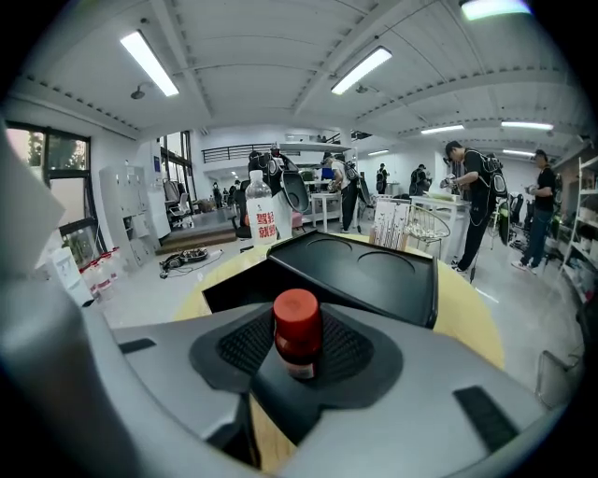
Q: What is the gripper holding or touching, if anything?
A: A small red-capped bottle
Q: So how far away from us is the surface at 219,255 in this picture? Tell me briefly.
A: It's roughly 209.2 cm from the lens.
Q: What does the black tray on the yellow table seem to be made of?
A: Black plastic
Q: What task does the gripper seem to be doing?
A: It seems to be picking up or moving a small bottle at a round table.
